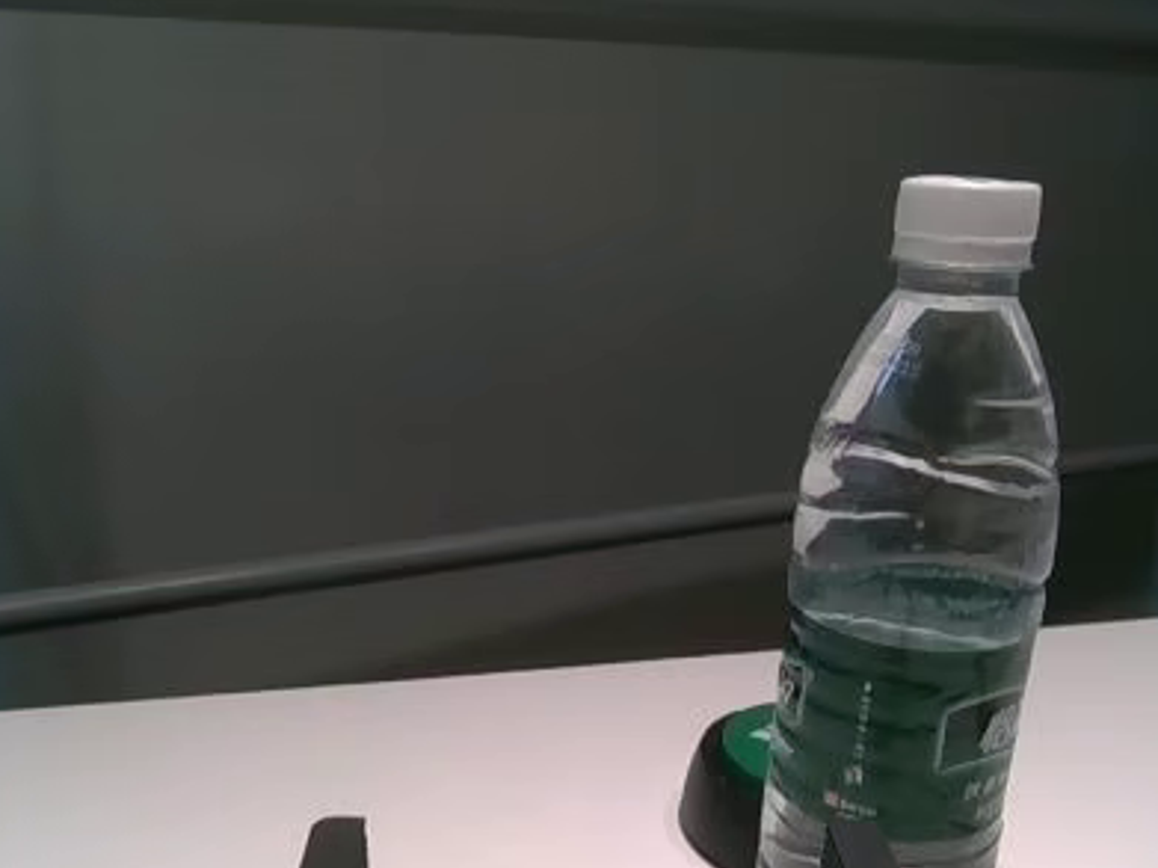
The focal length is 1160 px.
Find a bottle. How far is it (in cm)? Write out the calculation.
Pixel: (931, 478)
Edge pixels: (789, 595), (1037, 622)
Span in pixels = sqrt((1037 - 789)^2 + (622 - 595)^2) = 249 px
True span ≈ 5.9 cm
Distance = focal length * true span / span in pixels = 1160 * 5.9 / 249 = 27.5 cm
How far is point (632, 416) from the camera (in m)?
1.020
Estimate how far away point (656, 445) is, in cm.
103.8
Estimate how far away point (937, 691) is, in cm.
27.8
